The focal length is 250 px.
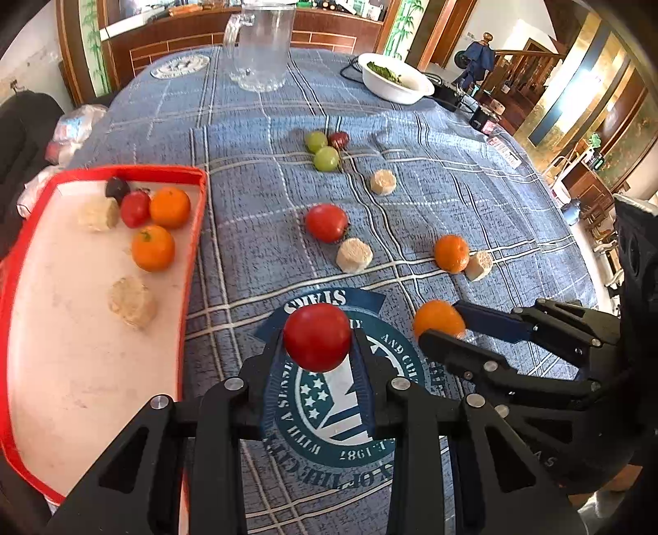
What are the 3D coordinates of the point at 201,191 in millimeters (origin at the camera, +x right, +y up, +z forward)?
(-93, 64, 183)

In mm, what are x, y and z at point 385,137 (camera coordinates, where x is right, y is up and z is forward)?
(91, 174, 292)

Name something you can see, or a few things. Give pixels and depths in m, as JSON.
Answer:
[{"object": "tomato", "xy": [318, 338], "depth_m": 0.105}, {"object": "table", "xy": [473, 194], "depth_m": 0.280}, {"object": "red tray", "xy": [188, 264], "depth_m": 0.154}]

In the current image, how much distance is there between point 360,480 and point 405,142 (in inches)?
15.27

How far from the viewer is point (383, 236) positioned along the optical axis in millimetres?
229

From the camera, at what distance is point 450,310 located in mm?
140

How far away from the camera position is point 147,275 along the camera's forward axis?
0.167 metres

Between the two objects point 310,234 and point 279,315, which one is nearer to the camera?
point 279,315

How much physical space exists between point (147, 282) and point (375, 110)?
0.392m

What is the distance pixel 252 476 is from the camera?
12.6cm

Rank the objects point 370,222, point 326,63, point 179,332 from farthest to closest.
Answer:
point 326,63 → point 370,222 → point 179,332

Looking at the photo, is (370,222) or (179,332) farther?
(370,222)

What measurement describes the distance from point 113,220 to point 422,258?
0.939 feet

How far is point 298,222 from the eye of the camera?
0.705ft

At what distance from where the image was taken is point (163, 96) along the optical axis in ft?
0.916

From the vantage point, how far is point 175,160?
0.741 ft

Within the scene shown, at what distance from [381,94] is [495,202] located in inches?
10.47

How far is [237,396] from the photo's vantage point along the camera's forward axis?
72 millimetres
